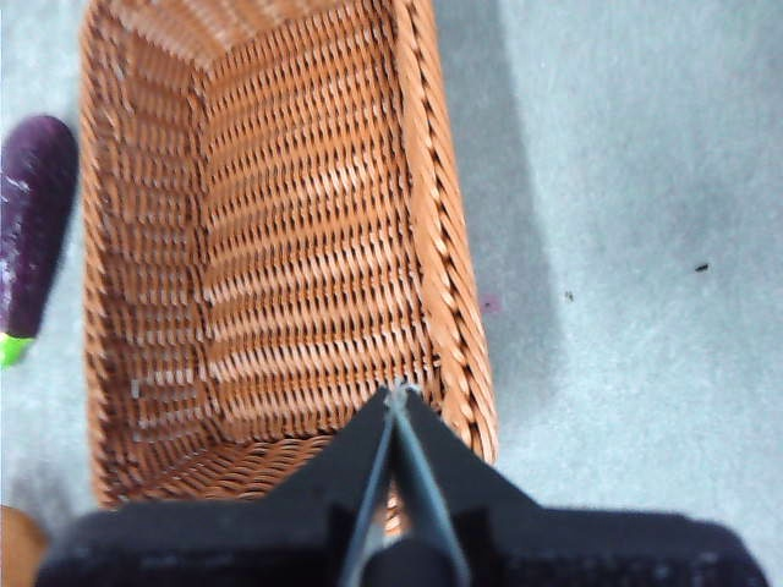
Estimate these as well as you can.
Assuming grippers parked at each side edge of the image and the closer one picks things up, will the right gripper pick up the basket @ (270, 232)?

No.

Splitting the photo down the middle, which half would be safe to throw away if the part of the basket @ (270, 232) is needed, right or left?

Right.

